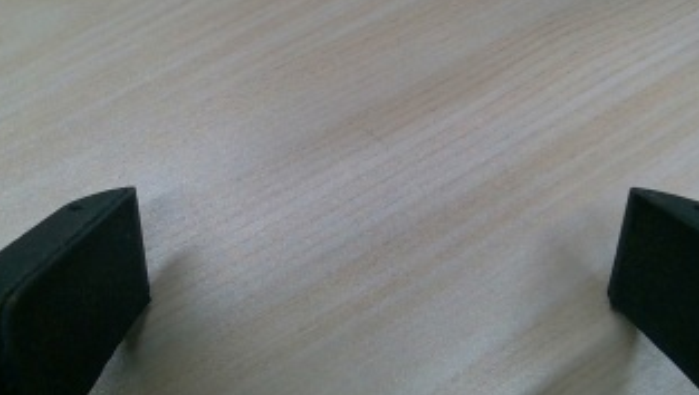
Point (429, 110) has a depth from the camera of 0.119 m.
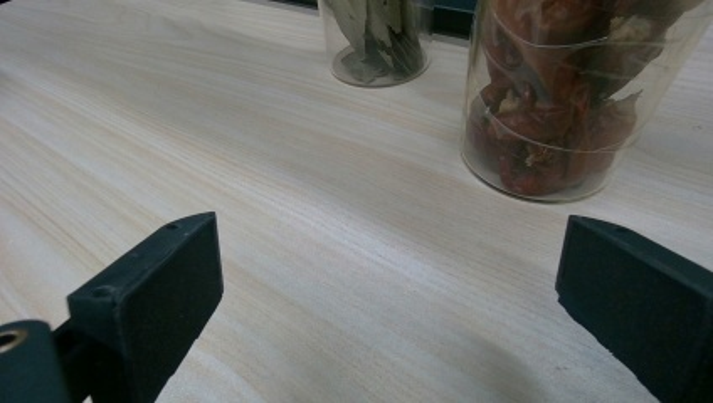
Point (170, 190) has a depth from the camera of 0.176 m.
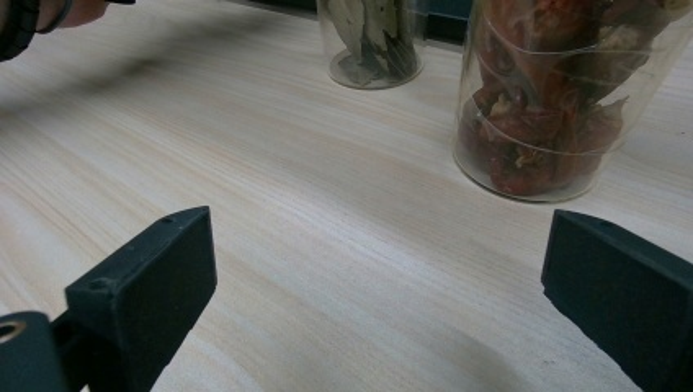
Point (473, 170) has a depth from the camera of 0.157 m.
